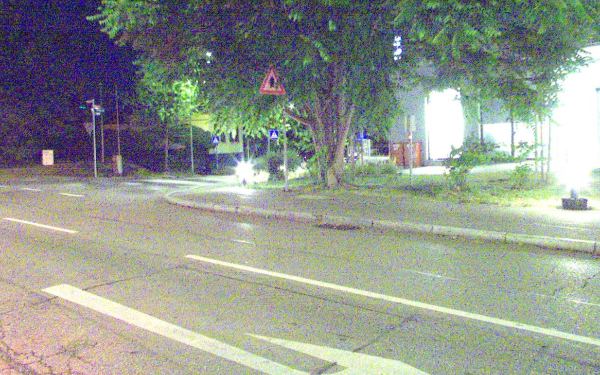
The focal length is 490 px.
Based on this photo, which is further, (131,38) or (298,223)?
(131,38)

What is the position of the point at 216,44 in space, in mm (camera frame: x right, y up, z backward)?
(-2557, 4251, -14480)

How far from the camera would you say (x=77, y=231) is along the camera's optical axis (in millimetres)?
8487

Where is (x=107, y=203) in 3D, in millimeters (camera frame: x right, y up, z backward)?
(-5234, -402, -13186)

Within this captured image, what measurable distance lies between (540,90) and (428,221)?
4529 mm

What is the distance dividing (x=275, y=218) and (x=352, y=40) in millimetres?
3900

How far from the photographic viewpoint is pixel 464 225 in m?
7.69

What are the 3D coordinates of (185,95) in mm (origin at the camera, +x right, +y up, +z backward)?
(-7793, 6070, -32568)

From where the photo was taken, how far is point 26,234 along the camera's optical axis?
8244mm

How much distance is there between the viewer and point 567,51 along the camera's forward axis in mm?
11145

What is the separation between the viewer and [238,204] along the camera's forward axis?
1098cm

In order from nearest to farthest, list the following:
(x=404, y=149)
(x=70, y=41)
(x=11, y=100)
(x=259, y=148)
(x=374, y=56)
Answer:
(x=374, y=56), (x=404, y=149), (x=11, y=100), (x=70, y=41), (x=259, y=148)

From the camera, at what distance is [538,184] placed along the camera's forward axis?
1217cm

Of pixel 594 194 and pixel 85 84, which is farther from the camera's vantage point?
pixel 85 84

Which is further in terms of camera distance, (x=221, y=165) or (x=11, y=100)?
(x=221, y=165)

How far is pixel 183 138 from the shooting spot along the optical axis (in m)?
33.7

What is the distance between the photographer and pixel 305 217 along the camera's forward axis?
934 cm

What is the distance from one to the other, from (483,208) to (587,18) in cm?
397

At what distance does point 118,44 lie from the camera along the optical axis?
35.5 feet

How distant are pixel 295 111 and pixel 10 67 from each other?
24.3 m

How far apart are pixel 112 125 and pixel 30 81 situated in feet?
42.2

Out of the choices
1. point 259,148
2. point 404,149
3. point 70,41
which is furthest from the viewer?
point 259,148

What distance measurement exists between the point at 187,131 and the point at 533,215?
34667 mm
